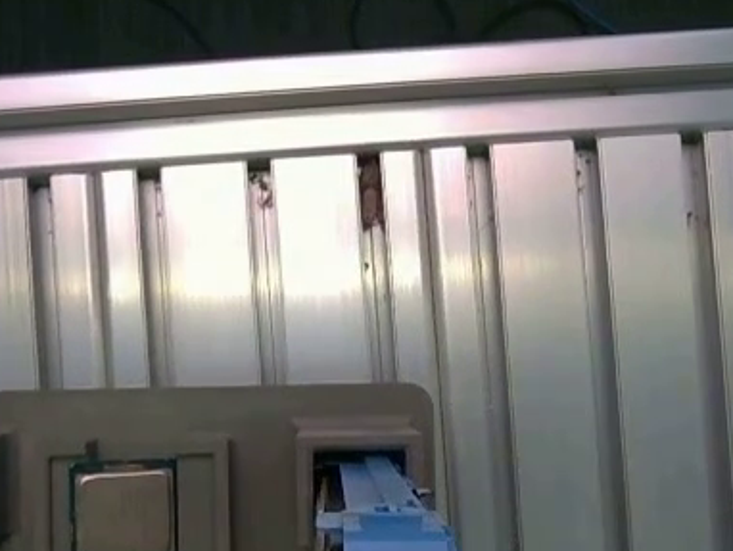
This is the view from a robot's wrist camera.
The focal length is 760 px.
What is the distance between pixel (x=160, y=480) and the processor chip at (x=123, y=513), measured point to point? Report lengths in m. 0.016
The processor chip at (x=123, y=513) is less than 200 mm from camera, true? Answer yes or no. No.
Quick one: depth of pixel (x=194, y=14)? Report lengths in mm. 1157
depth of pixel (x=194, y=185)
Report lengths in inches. 11.0
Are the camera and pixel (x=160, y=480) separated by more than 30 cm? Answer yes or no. No.
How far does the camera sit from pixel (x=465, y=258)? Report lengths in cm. 28.2
